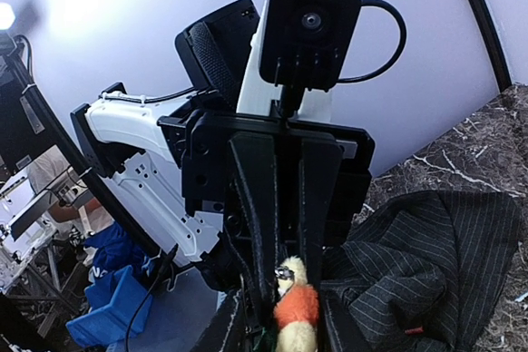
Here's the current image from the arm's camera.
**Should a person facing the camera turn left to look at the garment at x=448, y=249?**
yes

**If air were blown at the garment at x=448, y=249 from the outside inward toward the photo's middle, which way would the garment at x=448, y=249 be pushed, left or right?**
left

